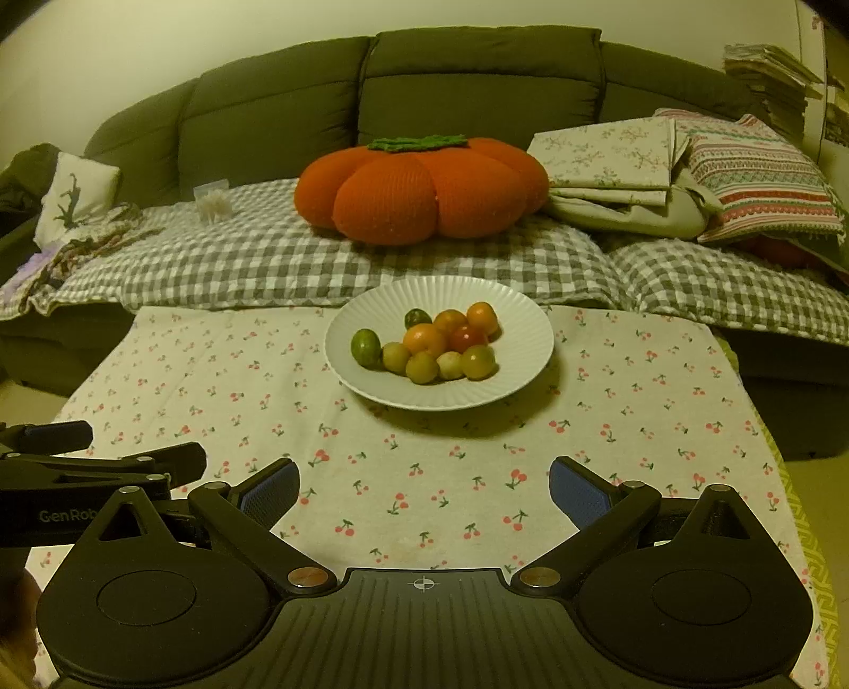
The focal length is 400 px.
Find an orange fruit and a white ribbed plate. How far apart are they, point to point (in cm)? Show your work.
Orange fruit: at (423, 338), depth ≈ 35.8 cm
White ribbed plate: at (523, 347), depth ≈ 35.8 cm
Difference across the image ≈ 9.3 cm
Depth difference = 35.8 - 35.8 = 0.0 cm
Total distance = sqrt(difference across the image^2 + depth difference^2) = sqrt(9.3^2 + 0.0^2) = 9.3 cm
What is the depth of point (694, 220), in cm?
47.3
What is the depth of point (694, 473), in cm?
26.0
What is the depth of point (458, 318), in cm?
38.4
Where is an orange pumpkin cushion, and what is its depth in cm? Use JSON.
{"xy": [464, 190], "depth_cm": 42.2}
